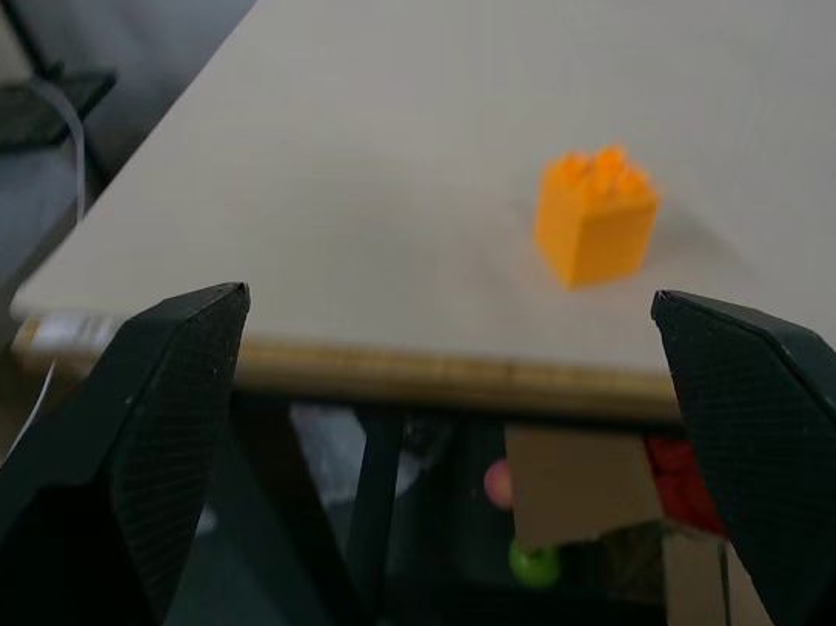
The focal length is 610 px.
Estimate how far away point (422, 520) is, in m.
0.854
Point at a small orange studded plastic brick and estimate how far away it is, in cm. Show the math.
Position in the image: (599, 205)
Edges: (584, 156), (609, 278)
Apparent size = sqrt((609 - 584)^2 + (278 - 156)^2) = 125 px
Actual size ≈ 4.6 cm
Distance = focal length * actual size / apparent size = 610 * 4.6 / 125 = 22.4 cm
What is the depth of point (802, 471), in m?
0.067
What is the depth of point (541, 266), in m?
0.237
